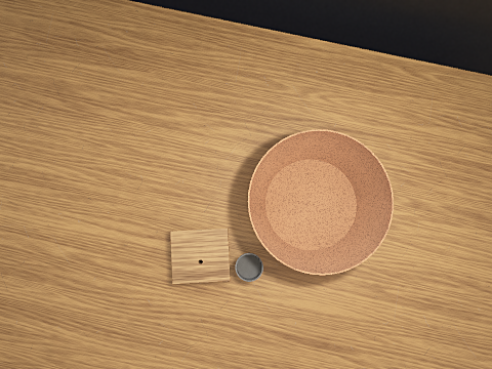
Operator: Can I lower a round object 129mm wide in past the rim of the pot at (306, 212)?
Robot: Yes
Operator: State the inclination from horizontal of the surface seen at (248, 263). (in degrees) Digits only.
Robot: 0
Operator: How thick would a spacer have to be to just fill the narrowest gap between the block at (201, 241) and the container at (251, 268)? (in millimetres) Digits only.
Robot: 10
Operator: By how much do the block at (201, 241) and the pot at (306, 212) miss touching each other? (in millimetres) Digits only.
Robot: 59
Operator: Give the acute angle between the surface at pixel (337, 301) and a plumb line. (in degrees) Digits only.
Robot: 90
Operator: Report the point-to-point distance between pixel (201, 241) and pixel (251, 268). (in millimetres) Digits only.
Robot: 103
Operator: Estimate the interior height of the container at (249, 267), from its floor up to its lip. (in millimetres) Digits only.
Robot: 24
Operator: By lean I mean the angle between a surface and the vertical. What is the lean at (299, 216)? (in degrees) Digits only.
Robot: 90
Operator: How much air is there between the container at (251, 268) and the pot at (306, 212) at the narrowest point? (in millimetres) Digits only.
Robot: 35
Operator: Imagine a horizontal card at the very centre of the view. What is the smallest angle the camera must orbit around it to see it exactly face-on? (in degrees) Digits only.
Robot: 6
